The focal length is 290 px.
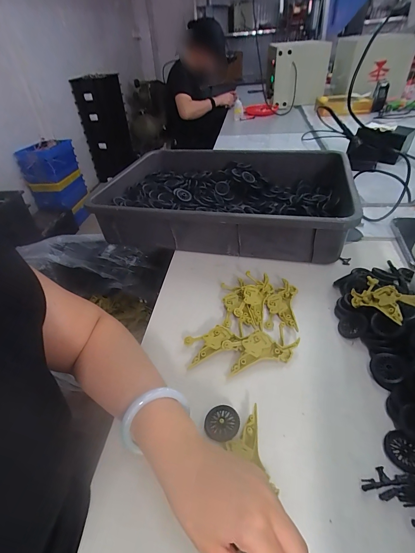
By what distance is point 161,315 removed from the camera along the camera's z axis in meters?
0.44

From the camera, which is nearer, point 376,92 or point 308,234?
point 308,234

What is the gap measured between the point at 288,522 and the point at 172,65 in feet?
6.11

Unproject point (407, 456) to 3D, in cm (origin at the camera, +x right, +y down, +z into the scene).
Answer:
(19.4, 17.5, 27.6)

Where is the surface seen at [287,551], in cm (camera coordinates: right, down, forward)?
(5.5, 18.8, 19.5)

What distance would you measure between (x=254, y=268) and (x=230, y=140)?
3.225 ft

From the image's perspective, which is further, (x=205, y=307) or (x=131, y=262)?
(x=131, y=262)

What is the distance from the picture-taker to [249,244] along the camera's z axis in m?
0.51

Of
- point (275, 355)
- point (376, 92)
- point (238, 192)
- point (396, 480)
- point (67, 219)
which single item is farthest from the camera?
point (67, 219)

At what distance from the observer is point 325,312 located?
430 mm

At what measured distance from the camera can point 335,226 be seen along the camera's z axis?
1.427 feet

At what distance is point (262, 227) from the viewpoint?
468mm

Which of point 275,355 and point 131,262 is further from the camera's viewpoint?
point 131,262

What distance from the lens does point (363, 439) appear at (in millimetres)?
294

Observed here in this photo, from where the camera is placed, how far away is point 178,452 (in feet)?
0.76

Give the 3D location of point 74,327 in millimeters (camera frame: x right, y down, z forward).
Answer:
(-139, 53, 299)

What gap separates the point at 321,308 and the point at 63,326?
353 mm

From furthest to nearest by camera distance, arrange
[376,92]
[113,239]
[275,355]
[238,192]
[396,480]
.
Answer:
[376,92], [238,192], [113,239], [275,355], [396,480]

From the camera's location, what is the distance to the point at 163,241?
22.28 inches

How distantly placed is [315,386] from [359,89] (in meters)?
1.69

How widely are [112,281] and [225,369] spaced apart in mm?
547

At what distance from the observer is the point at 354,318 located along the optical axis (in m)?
0.39

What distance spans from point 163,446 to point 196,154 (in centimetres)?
69.0
